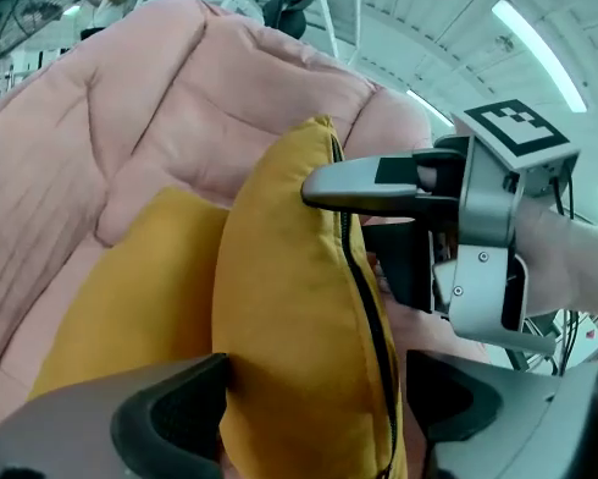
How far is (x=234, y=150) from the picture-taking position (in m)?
0.31

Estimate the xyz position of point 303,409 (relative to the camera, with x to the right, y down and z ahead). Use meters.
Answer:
(0.000, 0.074, 0.061)

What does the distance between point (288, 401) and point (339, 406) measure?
2.3 cm

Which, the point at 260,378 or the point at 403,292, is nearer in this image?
the point at 260,378

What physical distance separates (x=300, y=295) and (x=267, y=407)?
5.8 cm

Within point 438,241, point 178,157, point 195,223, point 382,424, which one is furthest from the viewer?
point 178,157

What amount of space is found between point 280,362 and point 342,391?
0.03 metres

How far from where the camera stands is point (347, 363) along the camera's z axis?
0.07 m

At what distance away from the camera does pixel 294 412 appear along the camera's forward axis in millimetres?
61

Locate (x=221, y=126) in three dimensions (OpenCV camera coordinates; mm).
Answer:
(-137, -199, 295)

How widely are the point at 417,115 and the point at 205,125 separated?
0.42 meters

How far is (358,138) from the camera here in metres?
0.33

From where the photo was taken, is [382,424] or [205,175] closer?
[382,424]

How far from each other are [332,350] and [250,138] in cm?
35.1

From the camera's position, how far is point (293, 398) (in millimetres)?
64

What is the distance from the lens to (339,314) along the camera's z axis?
75 millimetres

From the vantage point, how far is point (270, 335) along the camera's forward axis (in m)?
0.08

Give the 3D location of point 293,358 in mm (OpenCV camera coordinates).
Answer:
(-3, 52, 71)

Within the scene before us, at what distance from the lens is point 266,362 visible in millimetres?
74

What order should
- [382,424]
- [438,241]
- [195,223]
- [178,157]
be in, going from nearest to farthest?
[382,424]
[438,241]
[195,223]
[178,157]

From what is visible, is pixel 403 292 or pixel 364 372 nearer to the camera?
pixel 364 372

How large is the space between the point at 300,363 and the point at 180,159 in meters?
0.33

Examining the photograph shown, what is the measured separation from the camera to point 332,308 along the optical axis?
0.08m
